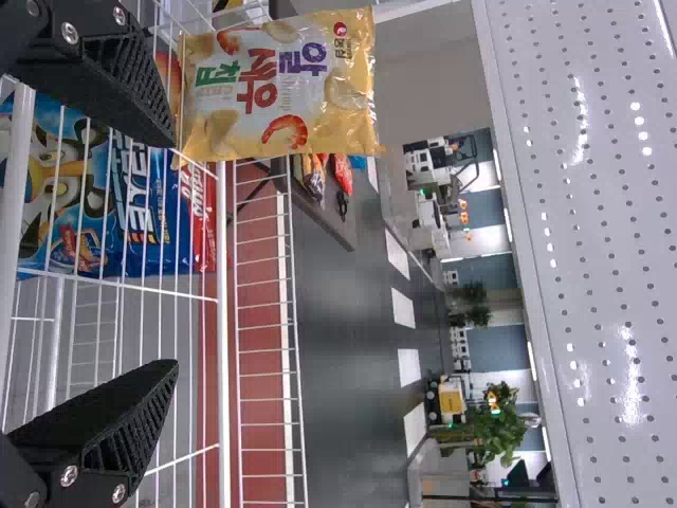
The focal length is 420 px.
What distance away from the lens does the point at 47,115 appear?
457 millimetres

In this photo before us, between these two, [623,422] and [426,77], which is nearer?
[623,422]

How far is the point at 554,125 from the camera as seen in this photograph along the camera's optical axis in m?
0.43

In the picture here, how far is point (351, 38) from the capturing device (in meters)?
0.47

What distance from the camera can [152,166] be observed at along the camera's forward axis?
0.48 metres

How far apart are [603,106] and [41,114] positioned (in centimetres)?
59.9

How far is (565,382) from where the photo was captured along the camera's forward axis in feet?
1.25

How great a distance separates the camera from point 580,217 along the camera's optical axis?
0.40m

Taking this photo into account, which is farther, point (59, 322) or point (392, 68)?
point (392, 68)

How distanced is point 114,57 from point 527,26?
1.559 ft

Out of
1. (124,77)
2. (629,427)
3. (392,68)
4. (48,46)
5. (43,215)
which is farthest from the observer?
(392,68)

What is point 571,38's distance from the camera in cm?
44.0

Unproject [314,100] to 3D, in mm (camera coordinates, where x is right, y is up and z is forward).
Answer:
(-31, 164, 450)

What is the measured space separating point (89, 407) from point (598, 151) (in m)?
0.46

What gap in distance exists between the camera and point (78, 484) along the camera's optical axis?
95 mm

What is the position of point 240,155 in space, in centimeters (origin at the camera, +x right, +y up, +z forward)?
(-11.7, 11.0, 47.4)

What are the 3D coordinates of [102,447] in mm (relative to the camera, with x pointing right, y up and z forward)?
(-63, -51, 108)

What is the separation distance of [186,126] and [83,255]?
184 millimetres

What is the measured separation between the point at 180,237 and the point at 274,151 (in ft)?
0.51

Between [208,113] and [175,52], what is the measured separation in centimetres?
12.4

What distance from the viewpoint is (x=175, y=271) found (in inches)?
19.76

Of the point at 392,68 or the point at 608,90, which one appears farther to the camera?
the point at 392,68

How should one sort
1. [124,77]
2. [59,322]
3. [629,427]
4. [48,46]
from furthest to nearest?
1. [59,322]
2. [629,427]
3. [124,77]
4. [48,46]
